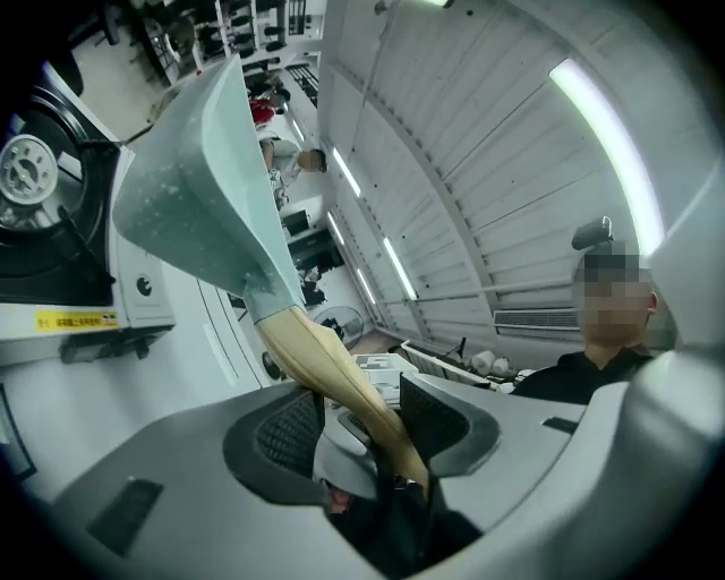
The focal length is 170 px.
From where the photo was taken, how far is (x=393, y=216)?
10.142 ft

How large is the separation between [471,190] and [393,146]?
1.454 meters

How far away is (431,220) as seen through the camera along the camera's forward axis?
7.555 ft

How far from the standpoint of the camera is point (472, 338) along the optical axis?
2.492 metres

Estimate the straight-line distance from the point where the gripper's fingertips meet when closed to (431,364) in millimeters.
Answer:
2077

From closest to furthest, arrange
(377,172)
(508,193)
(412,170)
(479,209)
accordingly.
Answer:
(508,193), (479,209), (412,170), (377,172)

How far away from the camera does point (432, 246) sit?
2540 mm

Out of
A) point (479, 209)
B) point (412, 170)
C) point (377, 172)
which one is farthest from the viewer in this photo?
point (377, 172)

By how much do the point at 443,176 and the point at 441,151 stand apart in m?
0.302

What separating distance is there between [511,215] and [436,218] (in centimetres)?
105.4

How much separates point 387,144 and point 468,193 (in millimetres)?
1578

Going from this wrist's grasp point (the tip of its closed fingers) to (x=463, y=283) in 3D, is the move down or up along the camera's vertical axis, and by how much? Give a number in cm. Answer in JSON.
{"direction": "up", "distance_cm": 18.5}

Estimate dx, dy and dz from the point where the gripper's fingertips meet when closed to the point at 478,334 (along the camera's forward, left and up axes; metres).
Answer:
(2.232, -1.818, -0.605)

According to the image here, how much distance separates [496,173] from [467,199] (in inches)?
18.39

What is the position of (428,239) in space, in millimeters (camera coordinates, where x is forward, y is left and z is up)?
(2542, -1056, 845)

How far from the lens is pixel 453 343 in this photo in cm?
306.4

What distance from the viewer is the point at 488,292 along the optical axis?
1.785m

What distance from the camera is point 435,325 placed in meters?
3.434

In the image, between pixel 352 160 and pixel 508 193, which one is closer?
pixel 508 193

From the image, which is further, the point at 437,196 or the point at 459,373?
the point at 437,196

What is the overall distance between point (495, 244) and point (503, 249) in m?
0.109

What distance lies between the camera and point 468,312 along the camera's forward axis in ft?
7.843

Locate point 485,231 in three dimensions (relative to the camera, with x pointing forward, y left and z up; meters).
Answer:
(1.623, -1.388, 0.691)

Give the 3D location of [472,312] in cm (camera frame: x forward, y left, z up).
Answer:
(230.2, -166.6, -29.0)

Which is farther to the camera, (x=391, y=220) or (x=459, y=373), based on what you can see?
(x=391, y=220)

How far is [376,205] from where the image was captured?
342.2 cm
